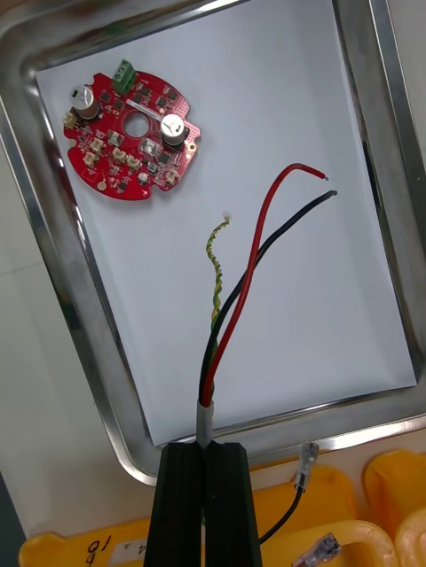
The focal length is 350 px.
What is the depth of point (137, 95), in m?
0.244
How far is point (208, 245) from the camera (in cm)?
25.9
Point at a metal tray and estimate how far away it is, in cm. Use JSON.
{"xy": [30, 38], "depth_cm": 23.1}
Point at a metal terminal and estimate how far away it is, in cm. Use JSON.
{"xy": [308, 454], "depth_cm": 24.8}
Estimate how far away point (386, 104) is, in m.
0.218
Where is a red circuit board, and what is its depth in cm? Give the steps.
Location: (106, 174)
Endpoints: (95, 189), (166, 83)
Size in pixels = sqrt((166 - 95)^2 + (189 - 83)^2) = 128 px
Real size: about 9.0 cm
Depth = focal length * real size / size in pixels = 350 * 9.0 / 128 = 24.6 cm
